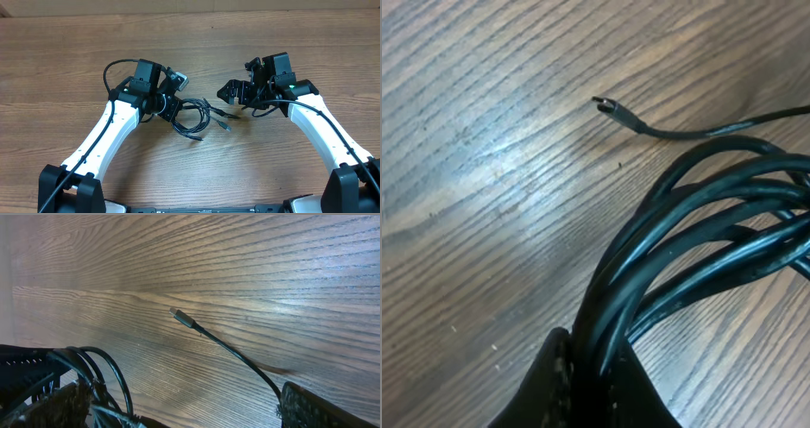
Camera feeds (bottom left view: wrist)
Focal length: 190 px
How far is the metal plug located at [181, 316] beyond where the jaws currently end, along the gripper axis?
About 6.3in along the axis.
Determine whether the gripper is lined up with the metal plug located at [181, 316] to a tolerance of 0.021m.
no
